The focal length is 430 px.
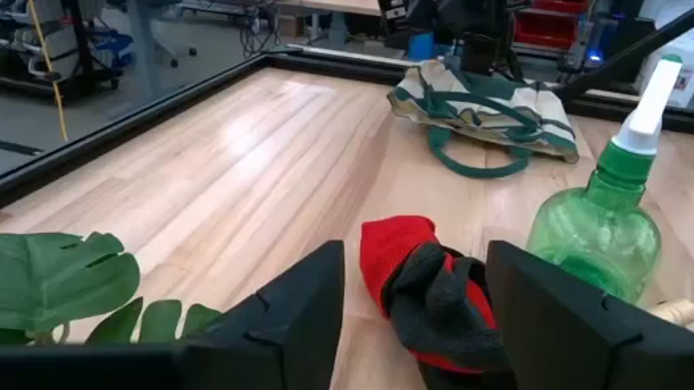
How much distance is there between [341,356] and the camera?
0.850 feet

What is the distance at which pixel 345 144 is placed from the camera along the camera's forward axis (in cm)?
51.4

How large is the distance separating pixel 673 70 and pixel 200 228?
357mm

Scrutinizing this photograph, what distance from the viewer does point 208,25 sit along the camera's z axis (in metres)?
4.810

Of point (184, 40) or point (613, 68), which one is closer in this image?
point (613, 68)

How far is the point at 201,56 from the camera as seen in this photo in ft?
12.450

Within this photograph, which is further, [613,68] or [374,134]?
[613,68]

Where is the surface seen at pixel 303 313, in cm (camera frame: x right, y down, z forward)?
(-0.7, 1.9, 7.1)

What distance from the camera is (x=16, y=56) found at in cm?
292.9

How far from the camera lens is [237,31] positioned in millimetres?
4728

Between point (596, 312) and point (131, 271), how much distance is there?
0.128 meters

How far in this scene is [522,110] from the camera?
1.611 ft

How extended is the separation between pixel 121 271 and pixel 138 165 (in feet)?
1.128

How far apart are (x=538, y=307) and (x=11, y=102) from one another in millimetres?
3582

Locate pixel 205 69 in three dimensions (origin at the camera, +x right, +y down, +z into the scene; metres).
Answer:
(-1.124, -1.012, 3.516)

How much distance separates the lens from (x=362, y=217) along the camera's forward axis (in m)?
0.386

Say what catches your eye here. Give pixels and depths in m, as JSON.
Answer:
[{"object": "red-and-black glove", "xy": [429, 294], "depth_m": 0.223}]

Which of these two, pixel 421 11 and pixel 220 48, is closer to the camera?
pixel 421 11
